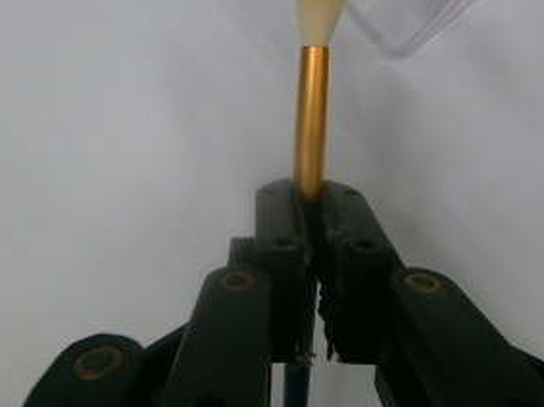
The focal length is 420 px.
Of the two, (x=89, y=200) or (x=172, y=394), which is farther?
(x=89, y=200)

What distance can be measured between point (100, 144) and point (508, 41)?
0.169 meters

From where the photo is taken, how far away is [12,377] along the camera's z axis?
0.497ft

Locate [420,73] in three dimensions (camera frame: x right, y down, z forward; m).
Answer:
(0.059, -0.052, 0.168)

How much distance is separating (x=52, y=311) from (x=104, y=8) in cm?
11.9

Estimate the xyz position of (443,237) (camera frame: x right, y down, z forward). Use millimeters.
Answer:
(67, 13, 164)

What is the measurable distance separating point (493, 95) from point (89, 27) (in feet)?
0.537

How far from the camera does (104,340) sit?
2.39 inches

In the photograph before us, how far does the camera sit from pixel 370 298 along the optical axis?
0.251 ft

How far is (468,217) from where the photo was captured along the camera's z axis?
0.543 ft

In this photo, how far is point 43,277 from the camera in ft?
0.506

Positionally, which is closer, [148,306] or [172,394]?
[172,394]

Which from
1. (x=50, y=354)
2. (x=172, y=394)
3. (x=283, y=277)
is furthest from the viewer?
(x=50, y=354)

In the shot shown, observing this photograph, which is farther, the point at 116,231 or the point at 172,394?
the point at 116,231

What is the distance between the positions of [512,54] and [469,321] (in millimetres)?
151

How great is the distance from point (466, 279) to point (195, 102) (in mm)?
126

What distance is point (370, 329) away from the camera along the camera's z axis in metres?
0.078

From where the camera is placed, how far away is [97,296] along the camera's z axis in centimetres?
15.5

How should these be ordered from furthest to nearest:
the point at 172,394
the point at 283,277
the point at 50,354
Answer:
the point at 50,354, the point at 283,277, the point at 172,394

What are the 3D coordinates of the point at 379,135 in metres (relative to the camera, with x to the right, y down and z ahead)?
(0.042, -0.027, 0.166)

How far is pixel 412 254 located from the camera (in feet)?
0.534

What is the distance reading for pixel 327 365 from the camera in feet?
0.517

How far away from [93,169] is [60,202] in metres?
0.017
